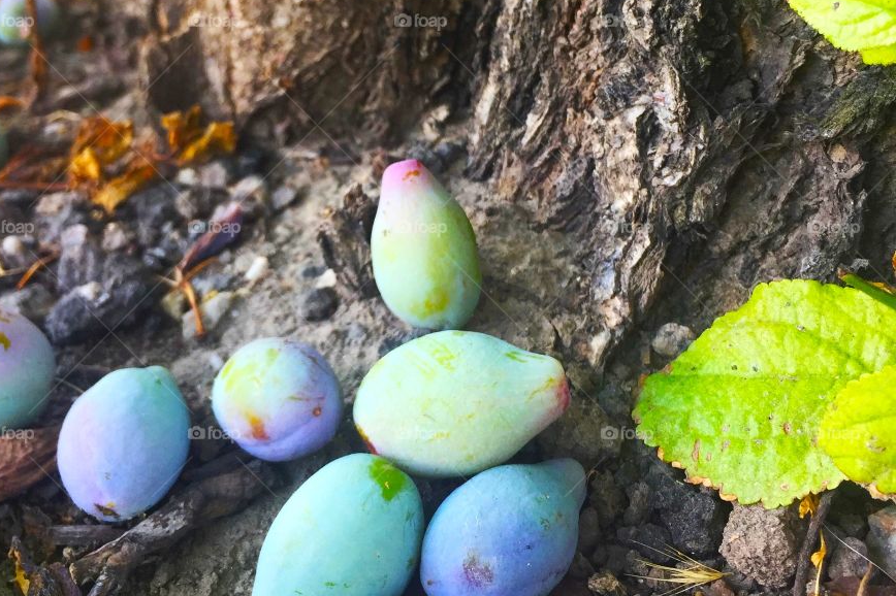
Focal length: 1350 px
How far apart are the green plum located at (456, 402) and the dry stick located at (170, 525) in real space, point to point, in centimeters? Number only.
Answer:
6.6
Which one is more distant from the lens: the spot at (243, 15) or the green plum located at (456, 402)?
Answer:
spot at (243, 15)
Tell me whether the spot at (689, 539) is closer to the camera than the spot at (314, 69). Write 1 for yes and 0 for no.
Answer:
1
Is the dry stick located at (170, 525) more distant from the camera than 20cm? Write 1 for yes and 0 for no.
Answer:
1
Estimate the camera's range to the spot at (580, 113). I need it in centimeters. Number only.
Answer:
30.9
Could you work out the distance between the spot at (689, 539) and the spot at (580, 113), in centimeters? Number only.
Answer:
9.6
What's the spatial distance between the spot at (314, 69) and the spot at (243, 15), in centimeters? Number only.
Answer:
2.4
